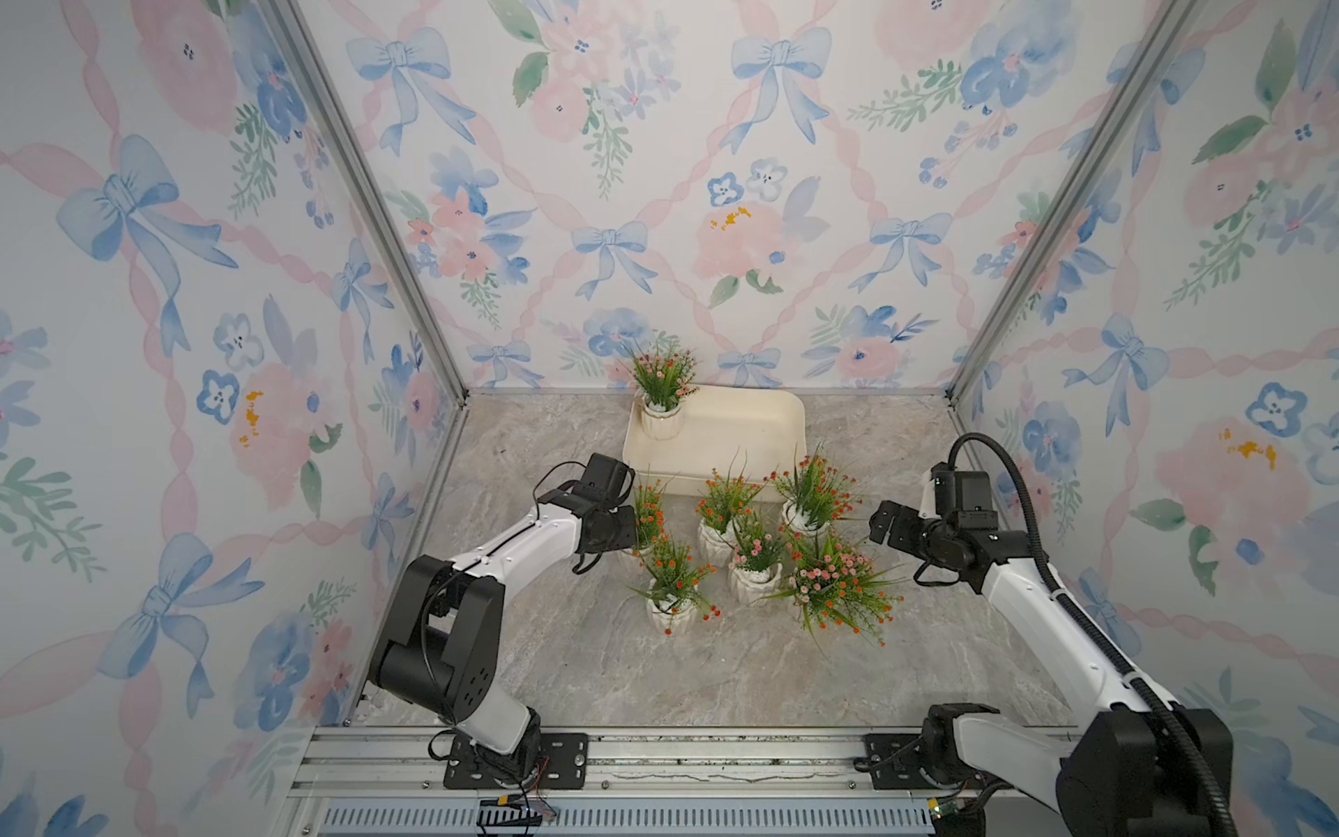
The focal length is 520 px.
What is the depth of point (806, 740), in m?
0.792
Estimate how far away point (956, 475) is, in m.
0.669
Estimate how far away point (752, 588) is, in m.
0.854
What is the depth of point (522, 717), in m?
0.645
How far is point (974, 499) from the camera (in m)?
0.651
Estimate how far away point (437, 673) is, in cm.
45.1
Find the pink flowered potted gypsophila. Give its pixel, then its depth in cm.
(662, 372), 104.2 cm
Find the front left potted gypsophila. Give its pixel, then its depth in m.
(672, 605), 0.783 m
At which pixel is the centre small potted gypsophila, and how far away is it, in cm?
(756, 564), 85.7 cm
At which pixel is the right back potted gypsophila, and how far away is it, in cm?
(812, 490), 92.7 cm
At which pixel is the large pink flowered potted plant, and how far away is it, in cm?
(833, 582), 79.0 cm
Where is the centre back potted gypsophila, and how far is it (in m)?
(725, 497), 0.911 m
